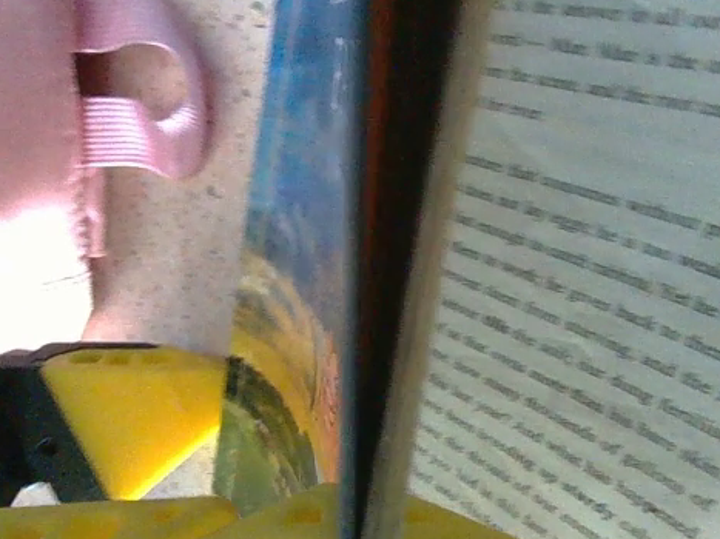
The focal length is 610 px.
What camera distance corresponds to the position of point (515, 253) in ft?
0.440

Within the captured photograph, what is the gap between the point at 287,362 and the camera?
166 mm

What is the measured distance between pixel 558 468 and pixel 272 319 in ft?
0.282

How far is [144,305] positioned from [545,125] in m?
0.169

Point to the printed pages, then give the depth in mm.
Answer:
(620, 270), 120 mm

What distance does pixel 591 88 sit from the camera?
120 mm

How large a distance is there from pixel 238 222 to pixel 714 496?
5.68 inches

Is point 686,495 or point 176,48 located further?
point 176,48

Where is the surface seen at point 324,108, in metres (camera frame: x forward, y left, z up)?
(0.155, 0.009, 0.041)

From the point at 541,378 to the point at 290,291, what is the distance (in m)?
0.070

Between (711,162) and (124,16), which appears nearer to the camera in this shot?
(711,162)

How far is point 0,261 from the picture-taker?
220 millimetres

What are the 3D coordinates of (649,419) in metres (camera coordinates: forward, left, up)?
(0.120, -0.058, -0.030)

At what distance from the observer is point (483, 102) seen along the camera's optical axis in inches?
5.32

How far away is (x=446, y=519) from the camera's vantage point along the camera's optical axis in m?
0.076

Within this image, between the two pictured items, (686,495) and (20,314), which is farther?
(20,314)

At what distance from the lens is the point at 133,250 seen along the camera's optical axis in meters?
0.234

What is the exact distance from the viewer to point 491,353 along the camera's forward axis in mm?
141
